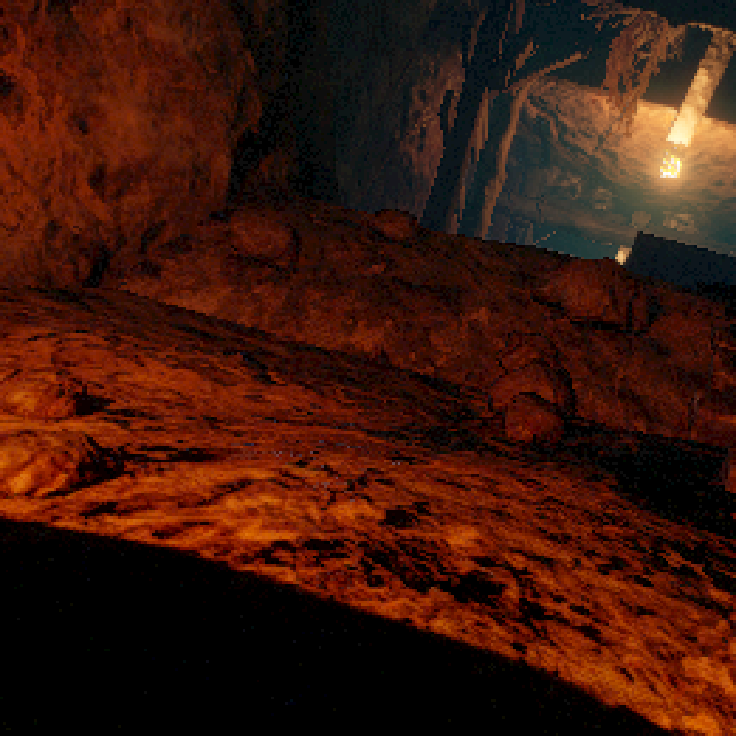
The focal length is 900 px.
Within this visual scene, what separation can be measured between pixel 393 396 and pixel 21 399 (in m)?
1.10

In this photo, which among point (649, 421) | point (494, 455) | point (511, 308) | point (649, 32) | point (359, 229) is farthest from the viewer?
point (649, 32)

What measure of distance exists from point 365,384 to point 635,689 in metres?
1.69

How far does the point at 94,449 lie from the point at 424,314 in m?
1.77

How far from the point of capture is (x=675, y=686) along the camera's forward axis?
0.99 metres

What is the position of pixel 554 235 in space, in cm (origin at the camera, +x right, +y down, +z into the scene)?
(346, -239, 1630)

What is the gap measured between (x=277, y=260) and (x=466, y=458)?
1.38 metres

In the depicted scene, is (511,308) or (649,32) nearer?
(511,308)

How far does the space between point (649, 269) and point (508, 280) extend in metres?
4.92

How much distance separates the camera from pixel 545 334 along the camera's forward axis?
2.99m

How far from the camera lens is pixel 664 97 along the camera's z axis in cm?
1025

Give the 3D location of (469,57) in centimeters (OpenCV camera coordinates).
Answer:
(95, -270, 810)

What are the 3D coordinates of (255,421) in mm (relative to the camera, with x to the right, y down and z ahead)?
(-227, 121, 1996)

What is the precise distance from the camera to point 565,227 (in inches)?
550

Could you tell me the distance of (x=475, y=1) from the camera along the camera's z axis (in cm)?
808

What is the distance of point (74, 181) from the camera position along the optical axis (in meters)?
2.98

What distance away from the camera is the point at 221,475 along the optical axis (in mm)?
1445

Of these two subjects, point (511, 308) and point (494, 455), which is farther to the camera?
point (511, 308)

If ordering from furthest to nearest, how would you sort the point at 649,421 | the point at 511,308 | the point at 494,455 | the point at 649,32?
the point at 649,32
the point at 511,308
the point at 649,421
the point at 494,455

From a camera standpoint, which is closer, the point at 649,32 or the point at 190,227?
the point at 190,227

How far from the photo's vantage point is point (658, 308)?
10.2 feet

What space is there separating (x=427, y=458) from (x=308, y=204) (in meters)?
1.85

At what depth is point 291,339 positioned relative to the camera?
296cm
